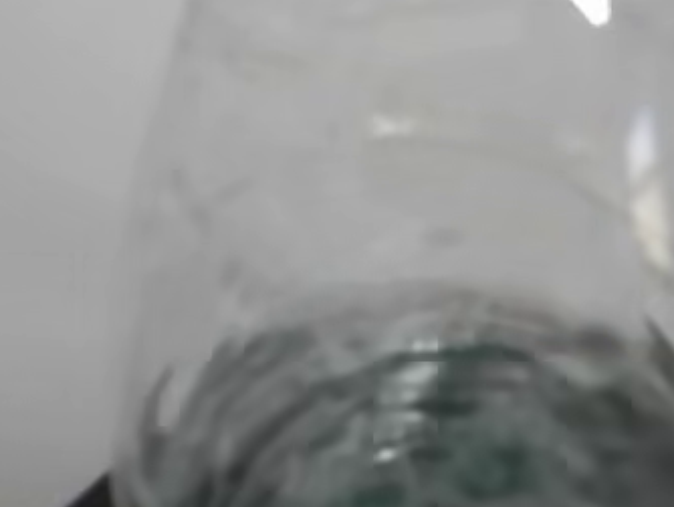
distance from camera to the point at (51,263)? Tell me briefly.
=> About 11.3 in from the camera.
Work out which of the point at (69,439) and the point at (138,150) is closer to the camera. Tell me briefly.
=> Going with the point at (69,439).
Please report how much more distance separates the camera from the point at (35,57) than from the point at (25,154). Tell me briefly.
=> Roughly 2.3 in farther from the camera.
